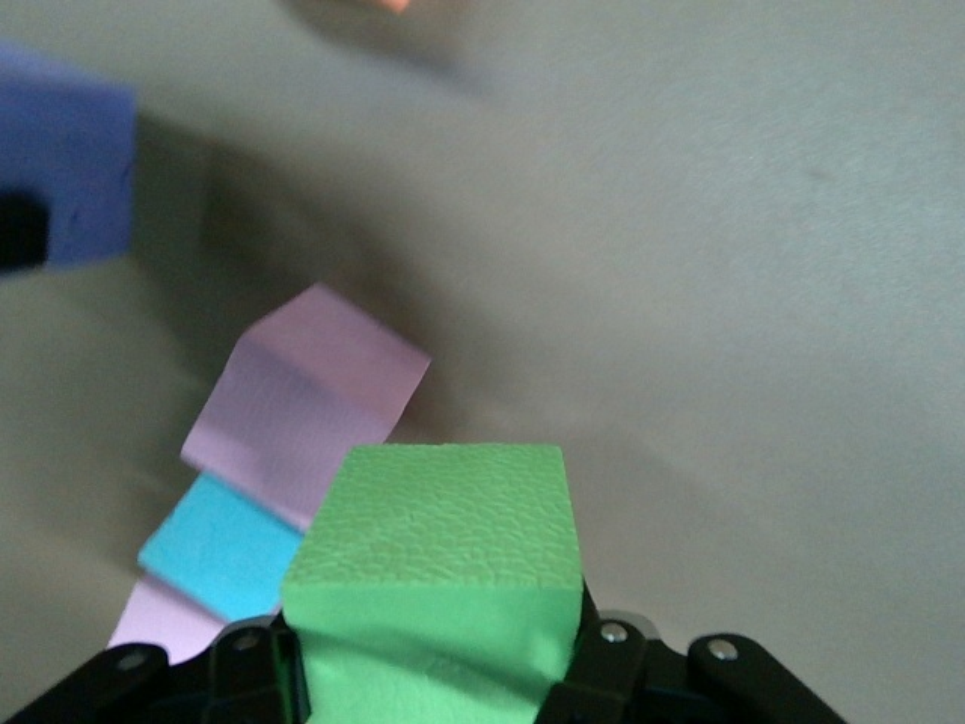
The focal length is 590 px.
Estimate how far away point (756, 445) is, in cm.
25.4
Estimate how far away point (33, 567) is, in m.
0.341
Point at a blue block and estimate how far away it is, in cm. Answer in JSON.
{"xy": [65, 119], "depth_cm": 19.4}
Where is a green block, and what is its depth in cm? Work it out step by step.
Position in the image: (433, 584)
Endpoints: (282, 584), (581, 584)
Size in the image = 581 − 282 = 299 px
Actual size ≈ 5.8 cm
Distance from the camera = focal length × actual size / size in the image = 590 × 5.8 / 299 = 11.4 cm
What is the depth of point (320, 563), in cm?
11.7
